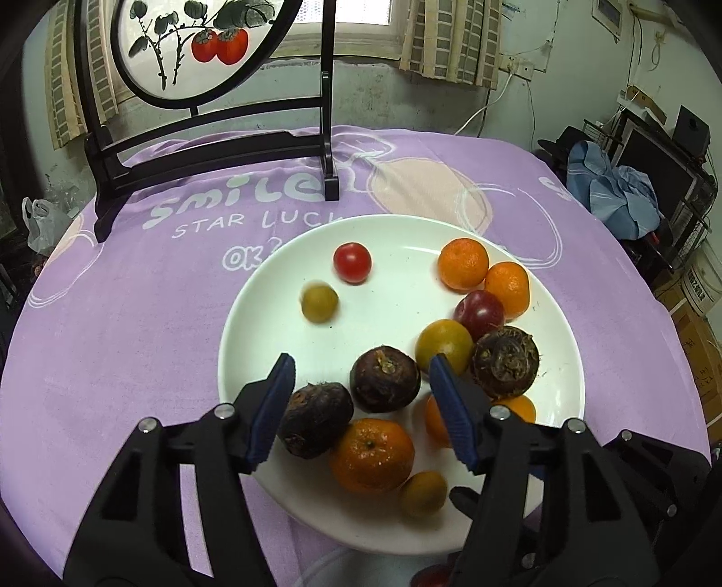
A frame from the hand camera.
is the spot at x=142, y=213 closer than 500 millimeters to the camera
Yes or no? Answer: Yes
is the spot at x=356, y=174 closer than 200 millimeters to the camera
Yes or no? Answer: No
is the spot at x=590, y=338 closer than 100 millimeters to the camera
Yes or no? Answer: No
